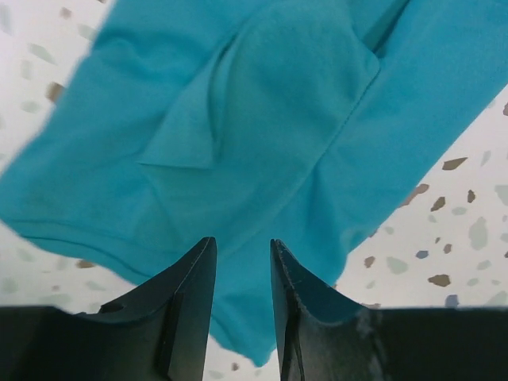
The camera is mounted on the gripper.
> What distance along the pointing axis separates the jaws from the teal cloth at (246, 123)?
3.1 in
